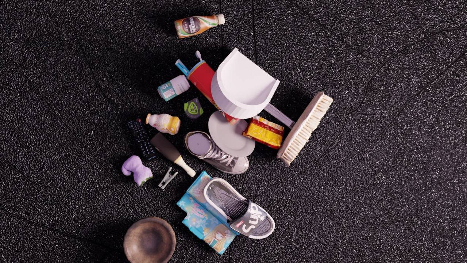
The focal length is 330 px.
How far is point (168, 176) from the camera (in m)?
1.103
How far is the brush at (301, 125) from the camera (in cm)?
110.6
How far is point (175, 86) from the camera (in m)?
1.087
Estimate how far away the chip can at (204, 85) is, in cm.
108.0
